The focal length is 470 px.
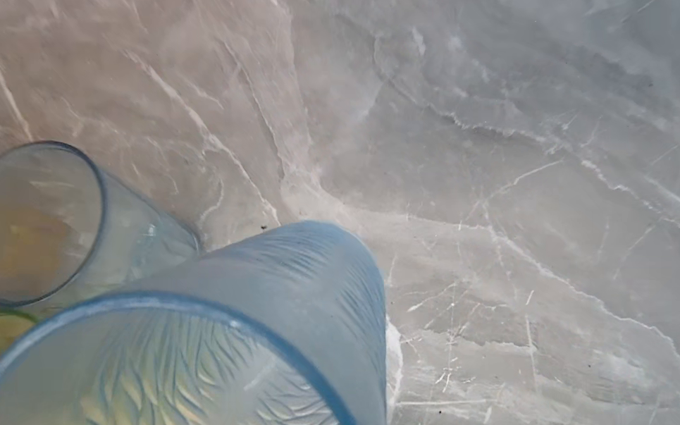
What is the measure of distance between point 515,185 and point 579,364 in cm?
13.1

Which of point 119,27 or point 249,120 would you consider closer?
point 249,120

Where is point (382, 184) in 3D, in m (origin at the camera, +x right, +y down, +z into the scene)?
(0.037, -0.022, 0.382)

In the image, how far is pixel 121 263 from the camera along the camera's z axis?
28.0 centimetres

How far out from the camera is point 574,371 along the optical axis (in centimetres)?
32.8

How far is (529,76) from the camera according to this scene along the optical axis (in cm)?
38.1

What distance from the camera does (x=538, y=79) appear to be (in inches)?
14.93

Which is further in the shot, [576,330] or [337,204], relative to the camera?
[337,204]

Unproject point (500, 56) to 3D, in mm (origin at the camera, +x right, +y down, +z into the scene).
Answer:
(139, -125, 389)

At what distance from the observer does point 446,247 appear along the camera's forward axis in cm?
36.3

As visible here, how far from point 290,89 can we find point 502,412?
293 mm

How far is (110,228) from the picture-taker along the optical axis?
26.1 cm

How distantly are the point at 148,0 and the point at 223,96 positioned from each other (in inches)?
4.95

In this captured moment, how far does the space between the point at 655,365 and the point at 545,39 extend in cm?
25.4

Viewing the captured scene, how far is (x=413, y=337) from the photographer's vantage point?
0.352 meters

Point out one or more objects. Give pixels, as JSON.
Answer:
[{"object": "frosted blue glass", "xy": [163, 404]}]

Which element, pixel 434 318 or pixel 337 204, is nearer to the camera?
pixel 434 318

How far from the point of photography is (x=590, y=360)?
1.074 ft
